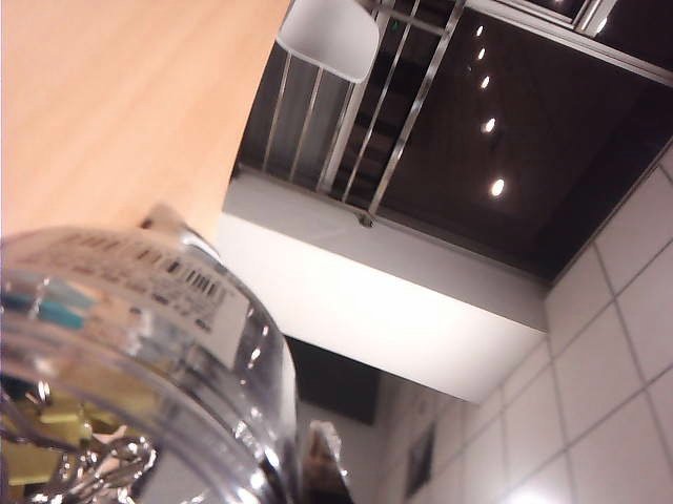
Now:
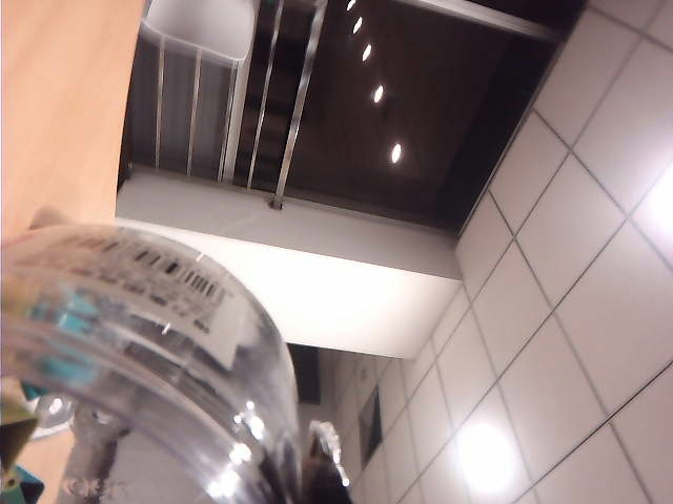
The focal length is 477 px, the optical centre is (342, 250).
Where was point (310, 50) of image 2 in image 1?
[429, 76]
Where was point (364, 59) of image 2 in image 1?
[480, 90]
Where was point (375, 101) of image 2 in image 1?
[485, 133]
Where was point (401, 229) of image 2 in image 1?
[489, 267]
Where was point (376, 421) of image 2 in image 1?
[427, 459]
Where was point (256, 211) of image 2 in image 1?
[345, 225]
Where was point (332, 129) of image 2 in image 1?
[435, 156]
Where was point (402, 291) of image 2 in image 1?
[478, 331]
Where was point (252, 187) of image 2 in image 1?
[347, 202]
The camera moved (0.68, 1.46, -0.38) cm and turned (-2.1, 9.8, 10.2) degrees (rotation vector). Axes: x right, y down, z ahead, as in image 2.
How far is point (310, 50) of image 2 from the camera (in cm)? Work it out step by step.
Same point in image 1: (429, 76)
Lens distortion: small
Without the rotation = (429, 76) rotated by (2.1, -9.8, -10.2) degrees = (314, 52)
Shift in x = 314 − 310 = 4 px, too small to triangulate
Depth ≈ 289.6 cm
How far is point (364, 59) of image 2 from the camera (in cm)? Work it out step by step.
Same point in image 1: (480, 90)
Lens distortion: small
Without the rotation = (480, 90) rotated by (2.1, -9.8, -10.2) degrees = (365, 61)
Shift in y = 61 − 59 = 2 px, too small to triangulate
Depth ≈ 297.1 cm
